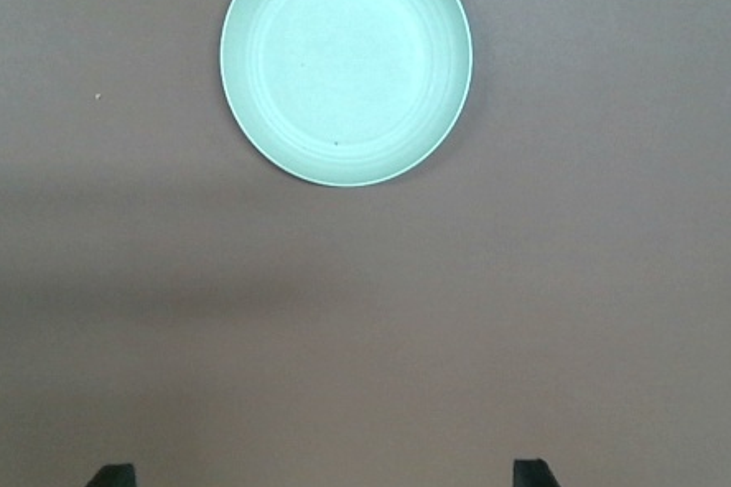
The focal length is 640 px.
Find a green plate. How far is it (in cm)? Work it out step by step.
Pixel: (346, 58)
Edges: (219, 56), (471, 56)
Size in the image = 471 − 219 = 252 px
Actual size ≈ 23.0 cm
Distance = focal length × actual size ÷ size in the image = 640 × 23.0 ÷ 252 = 58.4 cm
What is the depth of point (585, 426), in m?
0.681
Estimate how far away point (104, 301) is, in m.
0.639
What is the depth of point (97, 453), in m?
0.675
